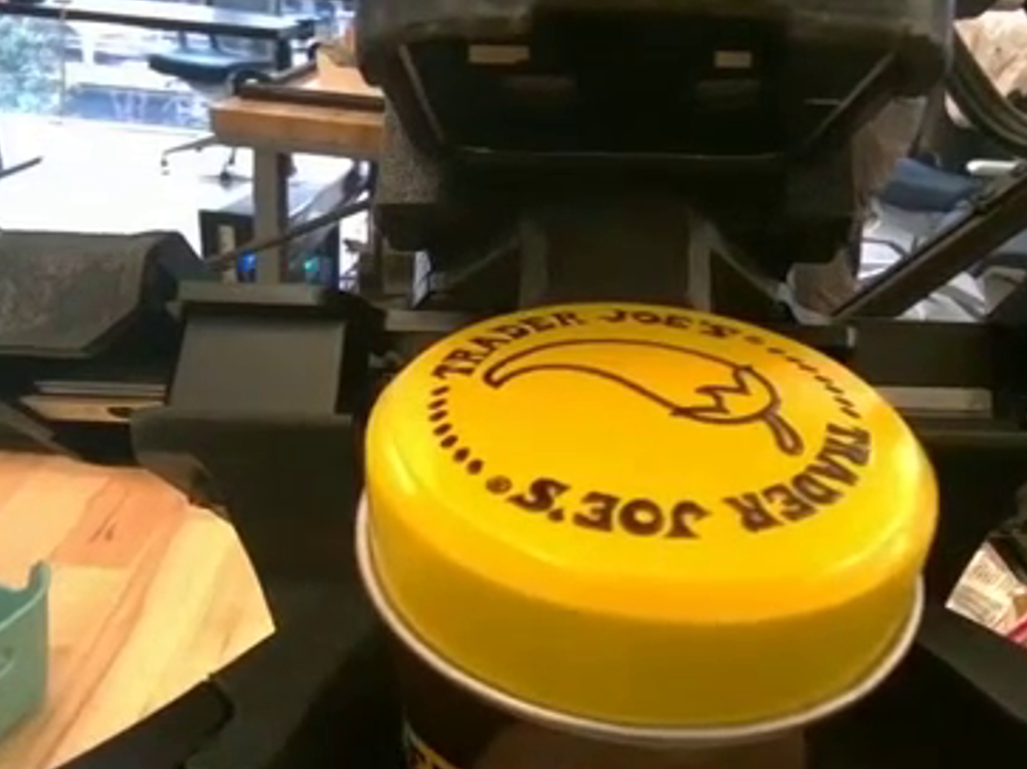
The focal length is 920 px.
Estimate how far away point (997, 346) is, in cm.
12.9
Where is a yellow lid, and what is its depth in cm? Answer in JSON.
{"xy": [654, 484], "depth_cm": 6.9}
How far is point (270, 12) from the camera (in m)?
3.796
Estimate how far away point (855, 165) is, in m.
0.115
